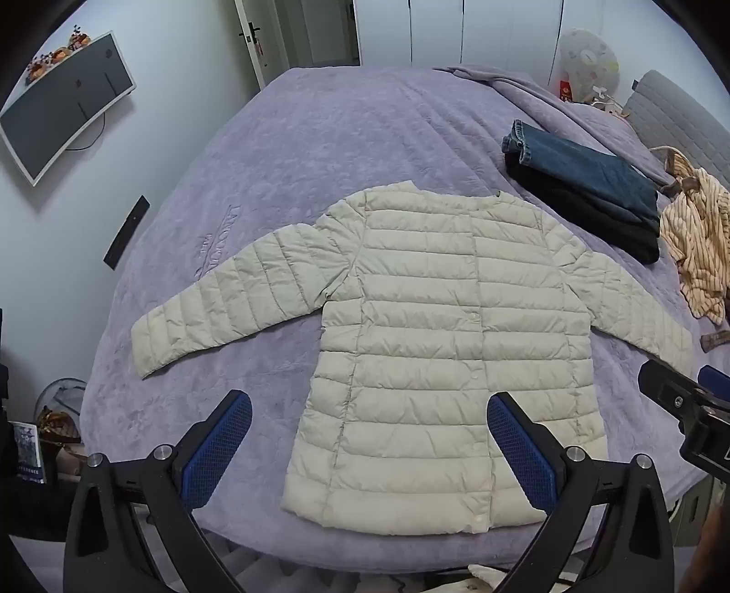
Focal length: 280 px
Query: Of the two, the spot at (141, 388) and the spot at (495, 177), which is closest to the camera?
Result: spot at (141, 388)
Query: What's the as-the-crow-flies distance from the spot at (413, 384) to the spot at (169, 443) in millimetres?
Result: 384
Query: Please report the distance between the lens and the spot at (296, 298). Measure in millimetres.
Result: 404
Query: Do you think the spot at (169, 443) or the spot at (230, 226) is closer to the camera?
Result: spot at (169, 443)
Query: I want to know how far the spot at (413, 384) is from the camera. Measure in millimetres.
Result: 330
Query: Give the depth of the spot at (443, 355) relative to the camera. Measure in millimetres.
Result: 347
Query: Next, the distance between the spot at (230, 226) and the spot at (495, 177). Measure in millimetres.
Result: 590
